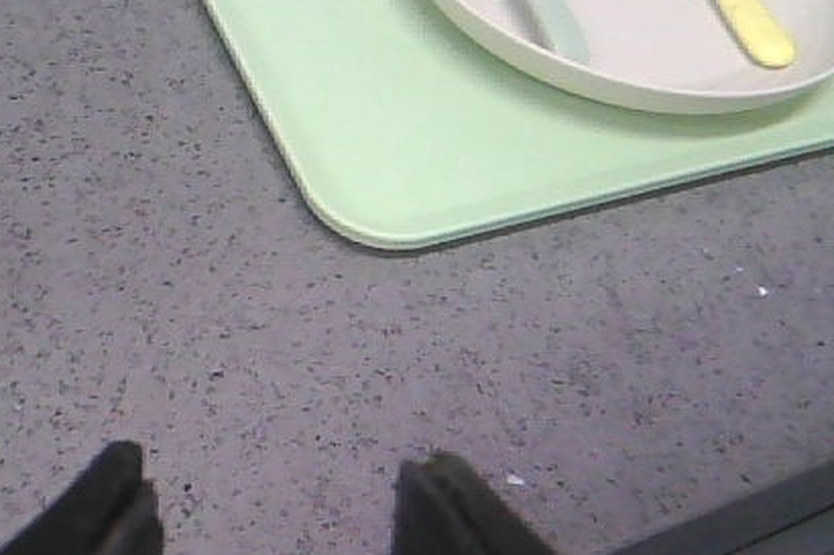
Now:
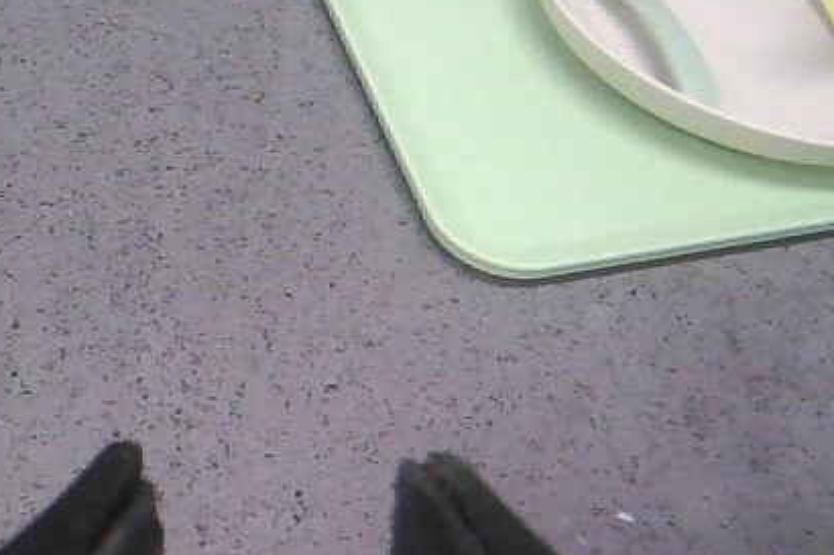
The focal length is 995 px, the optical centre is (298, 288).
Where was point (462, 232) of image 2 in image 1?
[343, 207]
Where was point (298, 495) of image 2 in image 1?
[186, 488]
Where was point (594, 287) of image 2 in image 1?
[477, 252]
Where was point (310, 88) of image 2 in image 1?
[179, 65]
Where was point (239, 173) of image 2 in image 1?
[109, 159]
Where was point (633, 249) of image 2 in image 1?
[512, 210]
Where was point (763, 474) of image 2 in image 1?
[647, 426]
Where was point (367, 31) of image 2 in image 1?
[236, 2]
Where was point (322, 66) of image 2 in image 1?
[191, 41]
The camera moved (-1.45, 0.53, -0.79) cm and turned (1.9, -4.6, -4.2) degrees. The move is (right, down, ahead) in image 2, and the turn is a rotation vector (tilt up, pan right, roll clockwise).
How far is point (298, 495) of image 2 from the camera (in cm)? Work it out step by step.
Same point in image 1: (186, 488)
Lens distortion: small
Corrected for the turn = (186, 488) rotated by (-1.9, 4.6, 4.2) degrees = (250, 515)
Parallax in x = 250 - 298 = -48 px
Pixels from centre = 250 - 298 = -48 px
Depth = (focal length * move right - pixels from centre * move ahead) / parallax = (995 * (-1.45) - (-48) * (-0.79)) / (-48) = (-1442.75 - 37.92) / (-48) = -1480.67 / (-48) = 30.8 cm
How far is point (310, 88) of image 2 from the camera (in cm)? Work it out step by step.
Same point in image 1: (179, 65)
Lens distortion: small
Corrected for the turn = (179, 65) rotated by (-1.9, 4.6, 4.2) degrees = (275, 95)
Parallax in x = 275 - 310 = -35 px
Pixels from centre = 275 - 298 = -23 px
Depth = (focal length * move right - pixels from centre * move ahead) / parallax = (995 * (-1.45) - (-23) * (-0.79)) / (-35) = (-1442.75 - 18.17) / (-35) = -1460.92 / (-35) = 41.7 cm
